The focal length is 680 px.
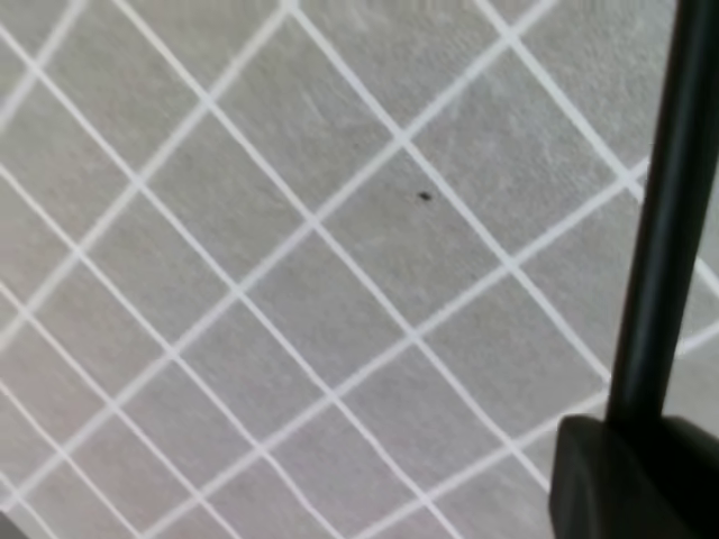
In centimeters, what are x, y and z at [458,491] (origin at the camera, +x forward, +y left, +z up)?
(23.5, -3.8, -6.9)

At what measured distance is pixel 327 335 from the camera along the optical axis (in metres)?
0.228

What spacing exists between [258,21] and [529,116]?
0.081 metres

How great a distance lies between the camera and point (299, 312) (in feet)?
0.749

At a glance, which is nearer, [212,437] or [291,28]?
[291,28]

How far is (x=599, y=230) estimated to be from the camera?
191mm

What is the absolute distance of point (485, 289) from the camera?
206 mm

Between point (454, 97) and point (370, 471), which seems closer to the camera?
point (454, 97)

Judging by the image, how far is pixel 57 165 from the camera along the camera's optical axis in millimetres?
235

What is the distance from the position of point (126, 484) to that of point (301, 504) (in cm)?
7.7

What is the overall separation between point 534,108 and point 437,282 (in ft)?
0.189

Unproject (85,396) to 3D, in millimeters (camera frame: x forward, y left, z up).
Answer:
(271, 103, -42)

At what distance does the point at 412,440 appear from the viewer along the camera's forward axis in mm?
233

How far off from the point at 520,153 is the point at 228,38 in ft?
0.298

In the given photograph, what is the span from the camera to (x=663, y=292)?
0.093 meters

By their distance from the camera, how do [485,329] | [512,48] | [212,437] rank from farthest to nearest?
[212,437] → [485,329] → [512,48]

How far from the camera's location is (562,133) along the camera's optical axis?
0.184 m
